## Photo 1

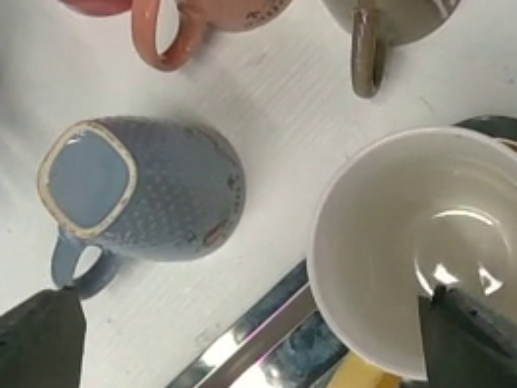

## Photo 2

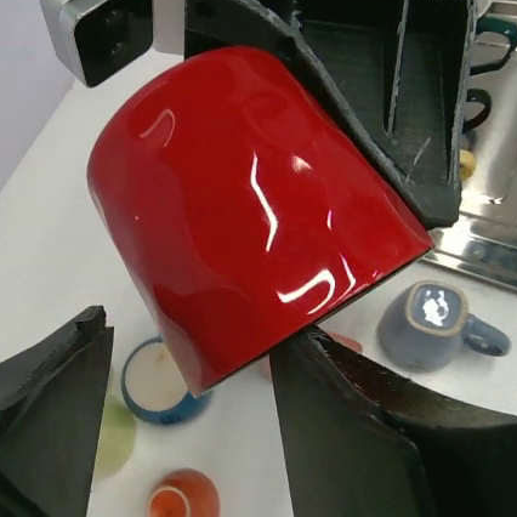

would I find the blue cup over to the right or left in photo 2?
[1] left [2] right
[1] left

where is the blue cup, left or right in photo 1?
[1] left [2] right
[1] left

